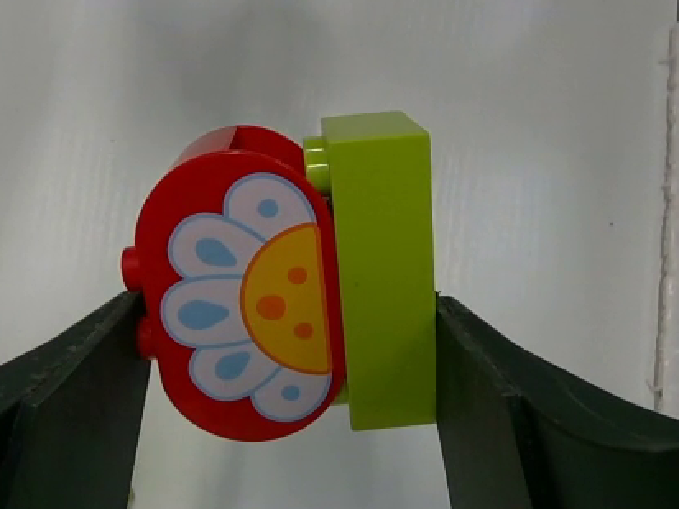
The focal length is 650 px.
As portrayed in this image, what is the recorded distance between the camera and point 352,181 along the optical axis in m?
0.12

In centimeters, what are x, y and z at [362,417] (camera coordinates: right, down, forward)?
(0.5, 3.5, 13.8)

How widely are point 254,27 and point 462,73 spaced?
0.347 ft

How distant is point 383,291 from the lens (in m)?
0.13

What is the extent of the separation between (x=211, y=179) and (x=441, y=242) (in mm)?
201

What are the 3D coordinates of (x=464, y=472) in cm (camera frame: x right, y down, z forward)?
(2.2, 3.9, 11.7)

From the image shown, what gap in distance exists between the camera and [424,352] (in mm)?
135

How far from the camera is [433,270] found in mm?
129

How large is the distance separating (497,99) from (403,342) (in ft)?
0.71

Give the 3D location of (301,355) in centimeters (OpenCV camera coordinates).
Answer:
(-0.8, 2.1, 13.2)

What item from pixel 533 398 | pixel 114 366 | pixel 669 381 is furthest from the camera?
pixel 669 381

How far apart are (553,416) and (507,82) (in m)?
0.27

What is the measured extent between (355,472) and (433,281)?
0.621 feet

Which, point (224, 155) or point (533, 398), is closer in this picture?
point (533, 398)

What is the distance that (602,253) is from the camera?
311mm

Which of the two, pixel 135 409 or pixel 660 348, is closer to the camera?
pixel 135 409

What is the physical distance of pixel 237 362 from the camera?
132 millimetres

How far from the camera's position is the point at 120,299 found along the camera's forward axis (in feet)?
0.44

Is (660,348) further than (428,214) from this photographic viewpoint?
Yes

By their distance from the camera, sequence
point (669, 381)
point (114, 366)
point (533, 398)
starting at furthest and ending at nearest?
point (669, 381) → point (114, 366) → point (533, 398)

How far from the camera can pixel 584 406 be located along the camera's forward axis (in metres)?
0.08

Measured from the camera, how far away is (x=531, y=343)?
305 mm

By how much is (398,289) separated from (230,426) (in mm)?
46
